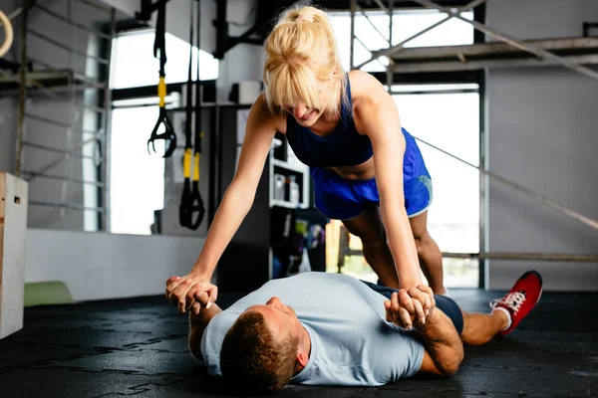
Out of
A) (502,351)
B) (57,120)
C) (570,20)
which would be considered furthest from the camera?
(570,20)

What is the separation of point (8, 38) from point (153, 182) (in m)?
3.26

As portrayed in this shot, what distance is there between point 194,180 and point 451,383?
2.64 m

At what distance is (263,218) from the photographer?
575 cm

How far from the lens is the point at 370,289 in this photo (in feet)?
5.74

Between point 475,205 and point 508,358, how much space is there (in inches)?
174

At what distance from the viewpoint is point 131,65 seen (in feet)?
16.2

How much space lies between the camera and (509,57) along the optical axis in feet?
16.9

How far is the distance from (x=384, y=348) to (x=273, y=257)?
14.9 ft

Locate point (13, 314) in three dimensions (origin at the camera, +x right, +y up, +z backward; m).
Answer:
(-1.18, -0.48, -2.66)

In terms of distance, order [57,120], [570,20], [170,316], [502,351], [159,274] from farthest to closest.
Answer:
1. [570,20]
2. [159,274]
3. [57,120]
4. [170,316]
5. [502,351]

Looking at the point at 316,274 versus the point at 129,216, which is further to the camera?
the point at 129,216

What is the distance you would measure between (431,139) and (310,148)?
4.66 metres

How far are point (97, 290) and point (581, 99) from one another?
188 inches

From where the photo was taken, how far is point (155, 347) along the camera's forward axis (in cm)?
234

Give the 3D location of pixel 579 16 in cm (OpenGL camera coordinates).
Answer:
(274, 179, -630)

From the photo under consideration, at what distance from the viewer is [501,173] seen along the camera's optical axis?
635 cm

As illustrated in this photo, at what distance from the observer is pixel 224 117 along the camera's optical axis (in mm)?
5875

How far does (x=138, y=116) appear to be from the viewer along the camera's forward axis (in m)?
4.91

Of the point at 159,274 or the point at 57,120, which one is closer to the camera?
the point at 57,120

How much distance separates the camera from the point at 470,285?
21.6ft

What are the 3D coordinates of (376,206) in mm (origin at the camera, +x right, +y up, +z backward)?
(283, -27, -2359)

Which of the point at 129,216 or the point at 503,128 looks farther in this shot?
the point at 503,128
